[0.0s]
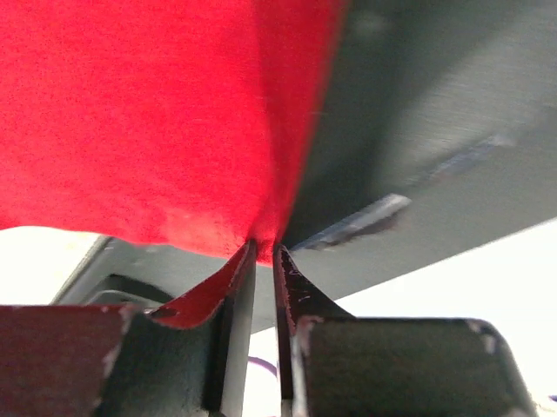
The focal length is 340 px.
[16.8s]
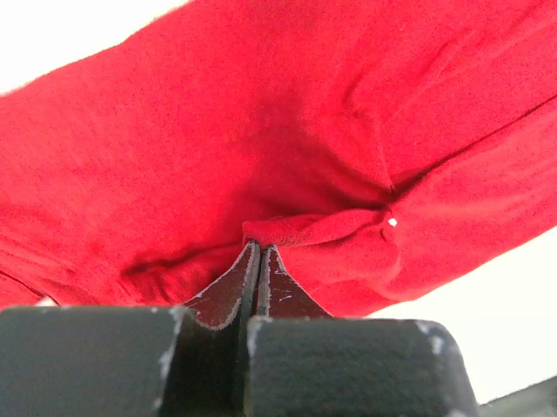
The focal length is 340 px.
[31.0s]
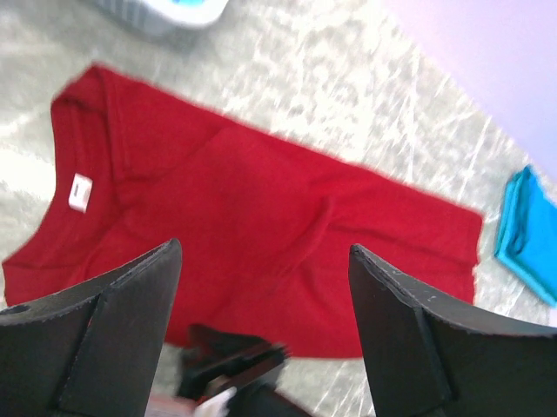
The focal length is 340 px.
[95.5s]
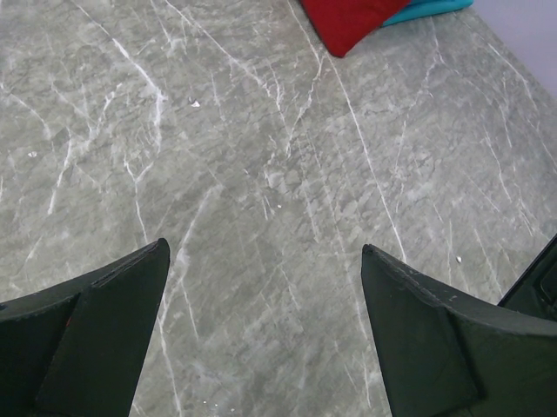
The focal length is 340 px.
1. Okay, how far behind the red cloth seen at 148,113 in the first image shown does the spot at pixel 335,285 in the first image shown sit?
0.084 m
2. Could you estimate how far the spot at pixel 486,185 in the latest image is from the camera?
0.497 m
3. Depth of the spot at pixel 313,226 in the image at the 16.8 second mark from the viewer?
0.210 m
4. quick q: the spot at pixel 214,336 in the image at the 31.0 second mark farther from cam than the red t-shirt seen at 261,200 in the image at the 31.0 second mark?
no
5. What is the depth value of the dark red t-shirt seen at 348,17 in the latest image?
0.475 m
